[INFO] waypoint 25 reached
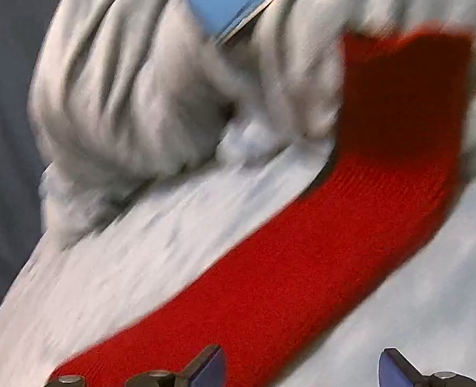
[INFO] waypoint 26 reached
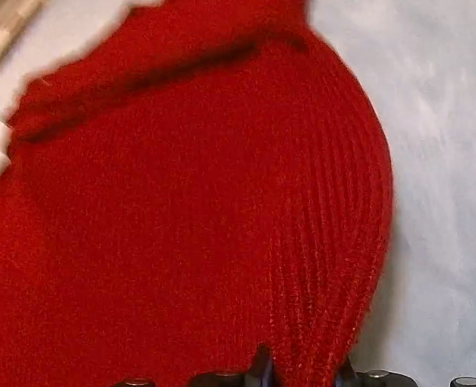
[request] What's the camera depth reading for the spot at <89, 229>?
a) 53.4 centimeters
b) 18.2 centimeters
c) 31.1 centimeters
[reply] c
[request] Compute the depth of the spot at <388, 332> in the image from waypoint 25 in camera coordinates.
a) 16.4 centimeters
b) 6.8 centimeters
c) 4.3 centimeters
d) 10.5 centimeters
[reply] a
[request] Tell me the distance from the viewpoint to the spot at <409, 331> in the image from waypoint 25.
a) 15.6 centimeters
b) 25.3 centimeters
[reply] a
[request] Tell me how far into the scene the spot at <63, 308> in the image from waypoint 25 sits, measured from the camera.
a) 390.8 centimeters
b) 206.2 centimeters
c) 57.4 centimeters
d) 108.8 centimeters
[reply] c
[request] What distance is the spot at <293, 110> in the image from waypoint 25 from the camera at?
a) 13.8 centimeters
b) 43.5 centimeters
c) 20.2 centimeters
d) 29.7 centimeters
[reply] d
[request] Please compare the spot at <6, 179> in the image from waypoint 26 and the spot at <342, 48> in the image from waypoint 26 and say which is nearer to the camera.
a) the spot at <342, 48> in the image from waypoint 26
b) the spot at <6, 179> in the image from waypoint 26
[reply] a
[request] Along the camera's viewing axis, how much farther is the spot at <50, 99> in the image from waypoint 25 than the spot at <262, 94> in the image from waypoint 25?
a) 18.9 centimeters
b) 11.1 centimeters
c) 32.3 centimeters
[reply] a
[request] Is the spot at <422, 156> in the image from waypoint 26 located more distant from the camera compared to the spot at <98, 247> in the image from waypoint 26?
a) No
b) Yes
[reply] a
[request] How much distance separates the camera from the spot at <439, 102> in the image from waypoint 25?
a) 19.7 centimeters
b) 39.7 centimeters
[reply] a
